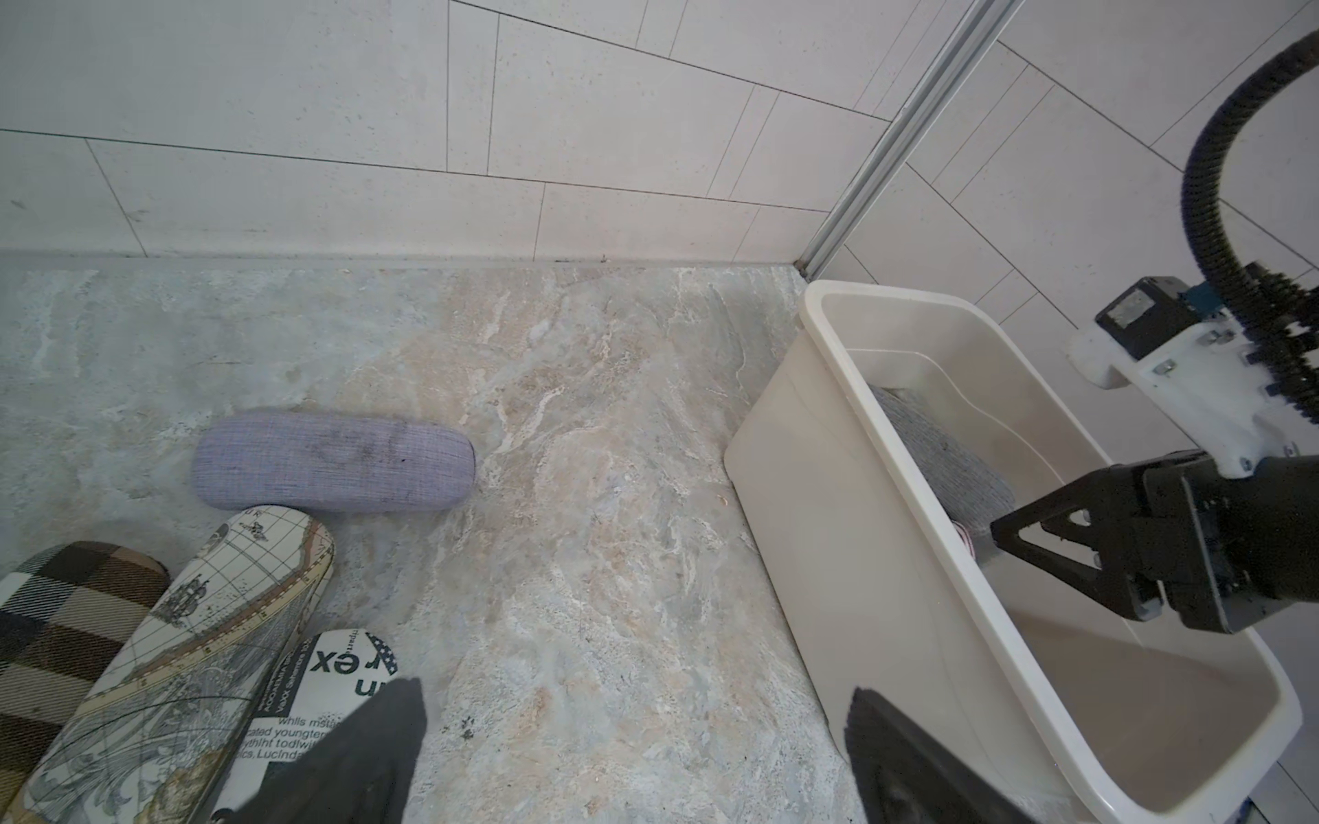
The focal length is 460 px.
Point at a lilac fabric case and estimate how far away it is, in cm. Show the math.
Pixel: (295, 459)
Edge pixels: (333, 510), (334, 415)
Size in pixels = √((334 − 333)² + (510 − 415)²) = 95 px
Physical size ≈ 5.9 cm
Depth = focal length × physical size / size in pixels = 460 × 5.9 / 95 = 28.6 cm
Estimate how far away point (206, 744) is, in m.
0.209
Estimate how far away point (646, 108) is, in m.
0.454
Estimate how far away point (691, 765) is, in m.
0.295
